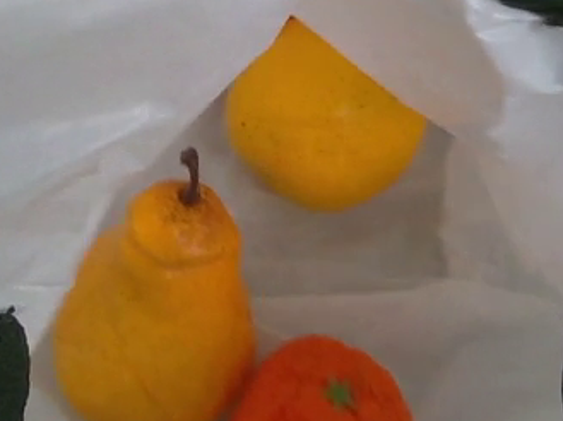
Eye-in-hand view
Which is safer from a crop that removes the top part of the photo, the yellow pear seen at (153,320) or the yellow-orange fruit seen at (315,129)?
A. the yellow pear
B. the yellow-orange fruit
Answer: A.
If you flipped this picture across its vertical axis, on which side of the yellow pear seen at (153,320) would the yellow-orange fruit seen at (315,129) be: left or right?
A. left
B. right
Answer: A.
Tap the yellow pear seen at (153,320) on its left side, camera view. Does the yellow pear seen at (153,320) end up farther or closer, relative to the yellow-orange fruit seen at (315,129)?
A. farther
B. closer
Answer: B.
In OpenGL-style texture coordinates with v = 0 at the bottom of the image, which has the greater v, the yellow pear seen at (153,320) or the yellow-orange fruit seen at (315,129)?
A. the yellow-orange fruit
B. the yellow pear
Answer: A.
